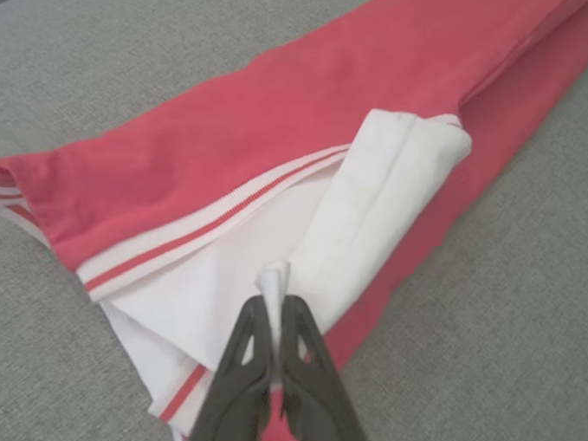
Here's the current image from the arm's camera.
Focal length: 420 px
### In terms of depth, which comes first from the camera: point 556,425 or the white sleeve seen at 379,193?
the white sleeve seen at 379,193

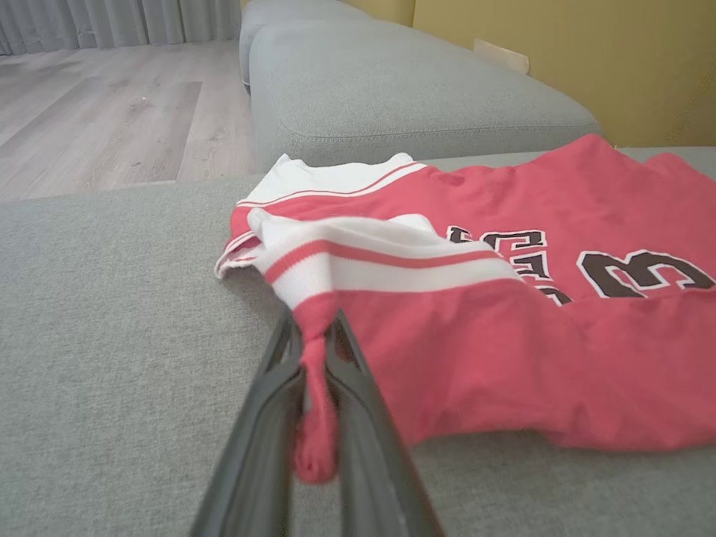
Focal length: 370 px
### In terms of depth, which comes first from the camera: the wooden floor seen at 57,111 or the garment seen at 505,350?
the garment

